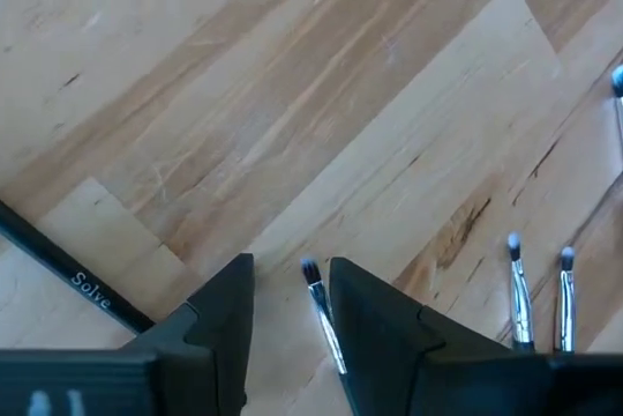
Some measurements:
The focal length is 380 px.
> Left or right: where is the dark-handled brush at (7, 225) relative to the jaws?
Left.
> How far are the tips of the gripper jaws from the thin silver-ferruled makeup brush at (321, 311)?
12 mm.
